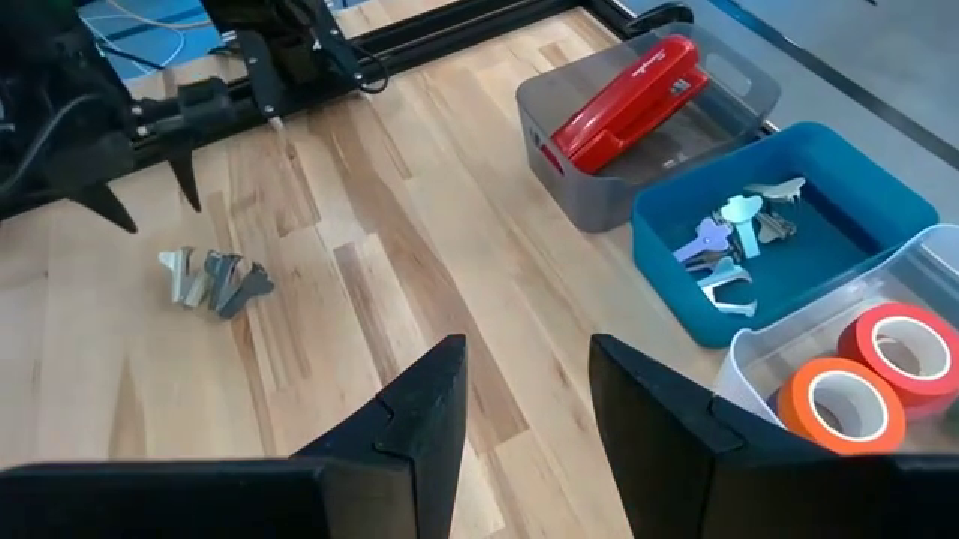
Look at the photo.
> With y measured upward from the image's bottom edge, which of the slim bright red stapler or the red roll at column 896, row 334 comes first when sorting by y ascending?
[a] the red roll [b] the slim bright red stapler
[a]
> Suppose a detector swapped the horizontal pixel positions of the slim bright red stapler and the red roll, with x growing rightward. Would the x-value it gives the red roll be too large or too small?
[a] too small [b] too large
[a]
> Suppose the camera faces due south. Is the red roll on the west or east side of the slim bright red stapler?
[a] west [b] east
[a]
